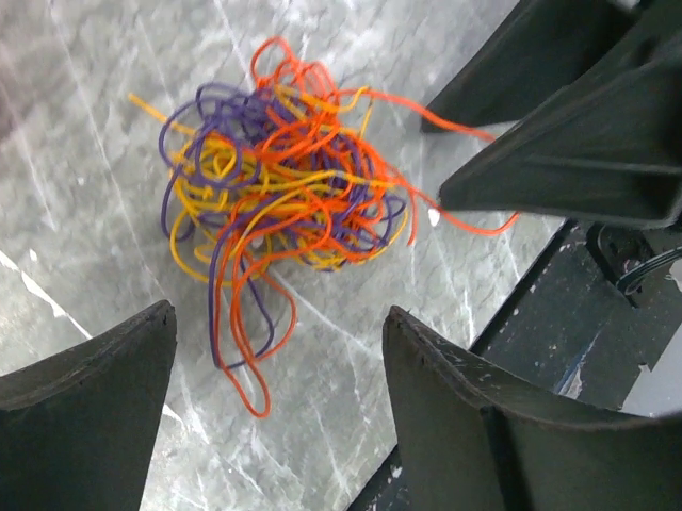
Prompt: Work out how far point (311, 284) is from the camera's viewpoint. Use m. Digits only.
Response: 0.234

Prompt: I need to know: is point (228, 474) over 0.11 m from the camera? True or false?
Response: true

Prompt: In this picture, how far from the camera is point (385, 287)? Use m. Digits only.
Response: 0.254

